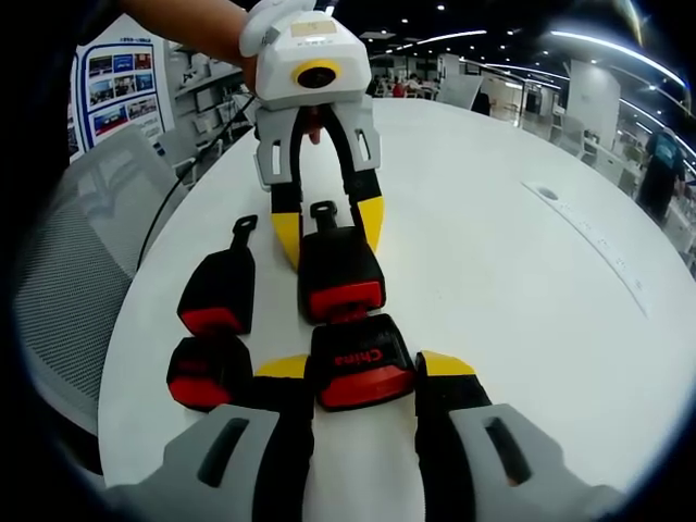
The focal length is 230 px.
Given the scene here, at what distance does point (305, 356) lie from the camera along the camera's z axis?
0.099 m

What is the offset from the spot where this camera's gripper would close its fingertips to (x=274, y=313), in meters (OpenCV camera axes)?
(-0.060, -0.021, 0.024)

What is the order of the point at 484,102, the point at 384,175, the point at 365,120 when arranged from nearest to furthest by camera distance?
the point at 365,120, the point at 384,175, the point at 484,102

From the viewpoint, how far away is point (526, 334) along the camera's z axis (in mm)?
119

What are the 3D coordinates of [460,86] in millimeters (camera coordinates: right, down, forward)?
(723, -1166, 1150)

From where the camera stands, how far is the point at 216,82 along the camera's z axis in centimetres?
171.7

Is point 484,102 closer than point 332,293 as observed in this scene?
No

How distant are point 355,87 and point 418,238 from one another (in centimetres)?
13.5

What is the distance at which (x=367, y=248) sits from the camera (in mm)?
154

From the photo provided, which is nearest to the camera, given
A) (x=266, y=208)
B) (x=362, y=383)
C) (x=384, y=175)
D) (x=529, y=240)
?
(x=362, y=383)

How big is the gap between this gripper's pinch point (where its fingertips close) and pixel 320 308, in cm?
4.0

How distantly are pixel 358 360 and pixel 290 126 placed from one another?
15.8 centimetres

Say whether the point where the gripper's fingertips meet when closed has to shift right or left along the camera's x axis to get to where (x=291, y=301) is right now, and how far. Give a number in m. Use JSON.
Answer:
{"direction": "left", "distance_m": 0.049}

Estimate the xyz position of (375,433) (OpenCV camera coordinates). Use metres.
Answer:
(0.010, 0.089, 0.090)

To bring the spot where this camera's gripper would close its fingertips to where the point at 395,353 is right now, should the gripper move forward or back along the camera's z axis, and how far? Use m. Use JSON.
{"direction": "back", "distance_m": 0.024}

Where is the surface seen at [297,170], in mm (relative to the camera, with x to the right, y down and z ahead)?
(-45, -66, 166)

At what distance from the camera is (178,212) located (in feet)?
0.952

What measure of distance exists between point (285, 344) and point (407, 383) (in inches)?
3.05

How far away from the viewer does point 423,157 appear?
369 mm

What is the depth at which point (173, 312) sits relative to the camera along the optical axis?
14.8cm

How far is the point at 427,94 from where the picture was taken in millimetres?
3762

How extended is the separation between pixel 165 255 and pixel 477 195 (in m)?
0.398

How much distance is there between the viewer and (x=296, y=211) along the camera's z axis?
6.47 inches

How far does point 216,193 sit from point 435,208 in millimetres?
331

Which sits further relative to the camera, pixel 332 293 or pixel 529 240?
pixel 529 240

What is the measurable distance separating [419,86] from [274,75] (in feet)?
16.898
